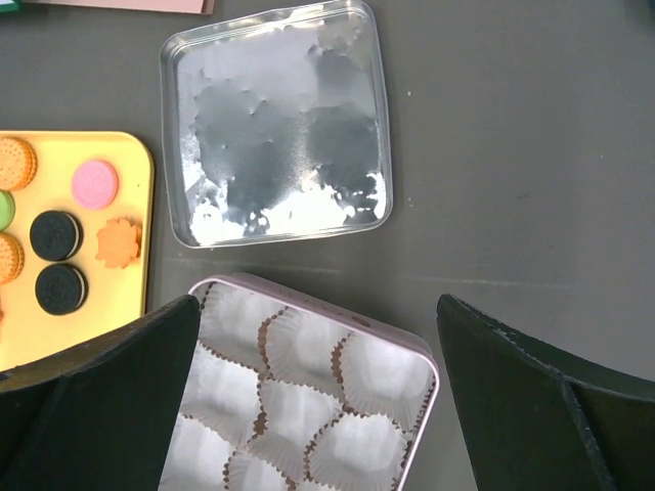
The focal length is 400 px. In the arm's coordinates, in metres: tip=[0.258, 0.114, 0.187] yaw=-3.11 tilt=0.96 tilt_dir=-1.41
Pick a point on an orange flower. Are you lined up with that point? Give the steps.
Orange flower: at (119, 239)
Going straight down, the gripper lands at: (360, 291)
Offset right in the image ≈ -0.204 m
Offset up in the image ≈ 0.041 m
Image right, in the arm's axes = (cos(yaw), sin(yaw)) = (cos(-3.11), sin(-3.11)) = (-1.000, -0.032)
Image up, in the arm's axes = (-sin(yaw), cos(yaw)) = (0.032, -1.000)
Move = offset right × image right + offset up × image up = -0.204 × (-1.000, -0.032) + 0.041 × (0.032, -1.000) = (0.205, -0.034) m
Goal = tip + move = (0.258, 0.114) + (0.205, -0.034) = (0.463, 0.080) m
Distance to move = √(0.205² + (-0.034)²) = 0.208 m
Lined up (within 0.02 m)? 0.208 ≥ 0.02, so no
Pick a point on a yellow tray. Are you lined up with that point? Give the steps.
Yellow tray: at (33, 335)
Going straight down, the gripper lands at: (360, 291)
Offset right in the image ≈ -0.303 m
Offset up in the image ≈ -0.044 m
Image right, in the arm's axes = (cos(yaw), sin(yaw)) = (cos(-3.11), sin(-3.11)) = (-1.000, -0.032)
Image up, in the arm's axes = (-sin(yaw), cos(yaw)) = (0.032, -1.000)
Move = offset right × image right + offset up × image up = -0.303 × (-1.000, -0.032) + (-0.044) × (0.032, -1.000) = (0.302, 0.054) m
Goal = tip + move = (0.258, 0.114) + (0.302, 0.054) = (0.560, 0.168) m
Distance to move = √(0.302² + 0.054²) = 0.307 m
Lined up (within 0.02 m)? 0.307 ≥ 0.02, so no
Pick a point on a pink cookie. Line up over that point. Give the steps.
Pink cookie: at (94, 188)
Going straight down, the gripper lands at: (360, 291)
Offset right in the image ≈ -0.234 m
Offset up in the image ≈ 0.087 m
Image right, in the arm's axes = (cos(yaw), sin(yaw)) = (cos(-3.11), sin(-3.11)) = (-1.000, -0.032)
Image up, in the arm's axes = (-sin(yaw), cos(yaw)) = (0.032, -1.000)
Move = offset right × image right + offset up × image up = -0.234 × (-1.000, -0.032) + 0.087 × (0.032, -1.000) = (0.237, -0.080) m
Goal = tip + move = (0.258, 0.114) + (0.237, -0.080) = (0.495, 0.034) m
Distance to move = √(0.237² + (-0.080)²) = 0.250 m
Lined up before the move (within 0.02 m)? 0.250 ≥ 0.02, so no
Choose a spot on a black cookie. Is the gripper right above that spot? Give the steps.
Black cookie: at (59, 288)
Going straight down, the gripper lands at: (360, 291)
Offset right in the image ≈ -0.263 m
Offset up in the image ≈ -0.001 m
Image right, in the arm's axes = (cos(yaw), sin(yaw)) = (cos(-3.11), sin(-3.11)) = (-1.000, -0.032)
Image up, in the arm's axes = (-sin(yaw), cos(yaw)) = (0.032, -1.000)
Move = offset right × image right + offset up × image up = -0.263 × (-1.000, -0.032) + (-0.001) × (0.032, -1.000) = (0.263, 0.009) m
Goal = tip + move = (0.258, 0.114) + (0.263, 0.009) = (0.521, 0.123) m
Distance to move = √(0.263² + 0.009²) = 0.263 m
Lined up (within 0.02 m)? 0.263 ≥ 0.02, so no
